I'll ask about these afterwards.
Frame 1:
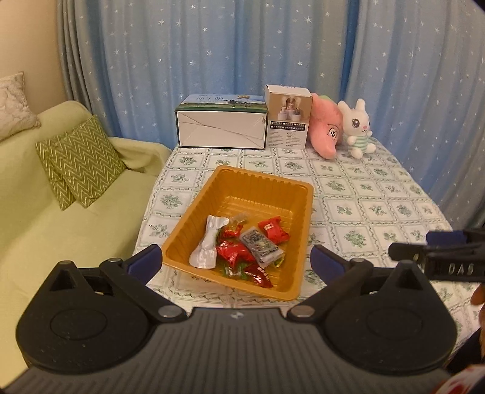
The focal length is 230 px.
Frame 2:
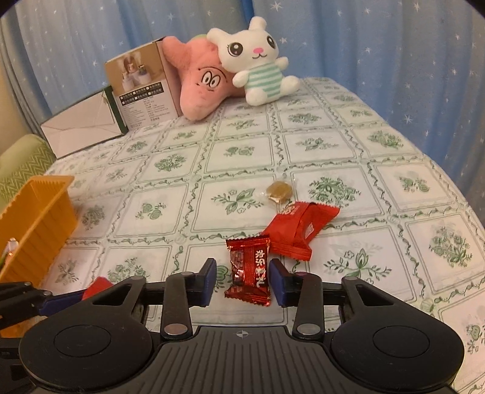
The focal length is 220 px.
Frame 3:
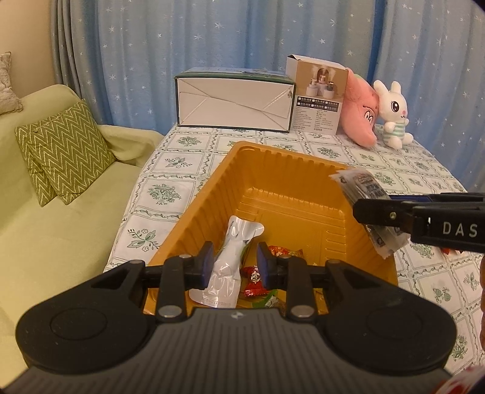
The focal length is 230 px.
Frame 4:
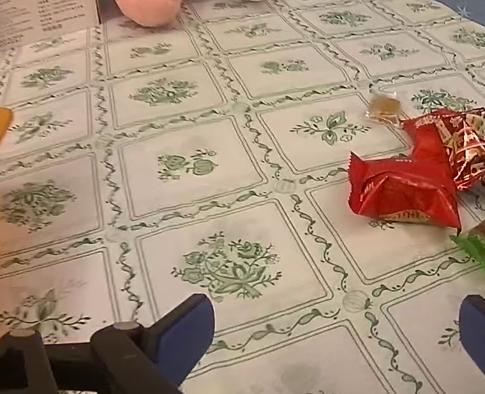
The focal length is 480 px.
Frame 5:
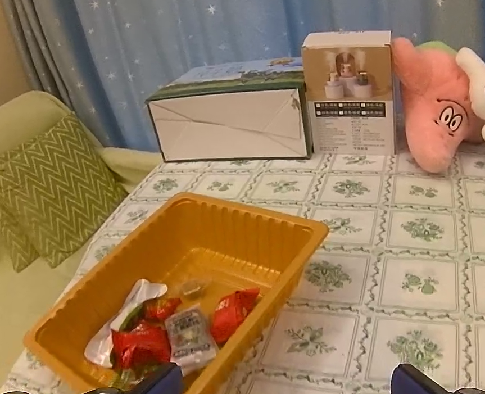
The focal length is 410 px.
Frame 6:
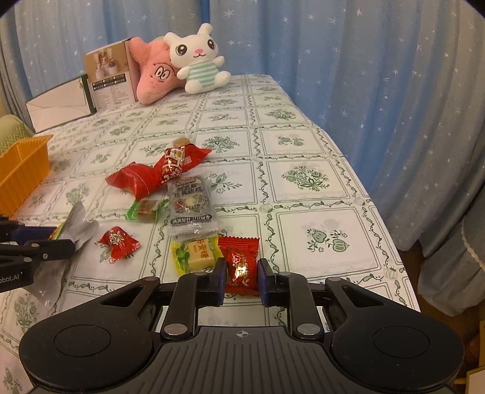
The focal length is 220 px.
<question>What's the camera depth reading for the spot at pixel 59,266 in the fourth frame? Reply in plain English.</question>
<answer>About 24.9 centimetres from the camera.</answer>
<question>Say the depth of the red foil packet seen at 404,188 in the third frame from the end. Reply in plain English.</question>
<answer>I'd say 23.7 centimetres.</answer>
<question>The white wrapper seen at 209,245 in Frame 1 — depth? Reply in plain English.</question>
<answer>It's about 38.6 centimetres away.</answer>
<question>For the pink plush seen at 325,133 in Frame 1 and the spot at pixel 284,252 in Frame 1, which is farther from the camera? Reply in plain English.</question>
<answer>The pink plush seen at 325,133 in Frame 1 lies farther out.</answer>
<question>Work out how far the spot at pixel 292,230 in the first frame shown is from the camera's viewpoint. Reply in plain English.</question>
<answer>That's 43.6 centimetres.</answer>
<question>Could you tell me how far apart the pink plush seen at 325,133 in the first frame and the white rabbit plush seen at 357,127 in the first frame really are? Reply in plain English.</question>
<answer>Roughly 11.0 centimetres in a straight line.</answer>
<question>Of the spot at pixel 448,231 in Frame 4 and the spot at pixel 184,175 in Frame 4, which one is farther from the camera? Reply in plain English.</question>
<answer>The spot at pixel 184,175 in Frame 4 is deeper.</answer>
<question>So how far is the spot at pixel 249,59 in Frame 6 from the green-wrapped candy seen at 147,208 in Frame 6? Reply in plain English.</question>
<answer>Around 62.6 centimetres.</answer>
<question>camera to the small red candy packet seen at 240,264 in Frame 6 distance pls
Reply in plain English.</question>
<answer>14.1 centimetres from the camera.</answer>
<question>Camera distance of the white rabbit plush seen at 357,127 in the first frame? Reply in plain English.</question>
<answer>Looks like 62.8 centimetres.</answer>
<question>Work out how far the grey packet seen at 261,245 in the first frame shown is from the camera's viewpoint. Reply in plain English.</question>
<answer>Somewhere near 38.4 centimetres.</answer>
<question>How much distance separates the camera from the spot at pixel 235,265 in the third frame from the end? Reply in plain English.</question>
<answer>About 24.1 centimetres.</answer>
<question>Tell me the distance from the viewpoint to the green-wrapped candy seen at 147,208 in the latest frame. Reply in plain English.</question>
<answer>21.3 centimetres from the camera.</answer>
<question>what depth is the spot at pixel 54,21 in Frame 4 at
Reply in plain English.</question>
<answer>The spot at pixel 54,21 in Frame 4 sits about 47.7 centimetres away.</answer>
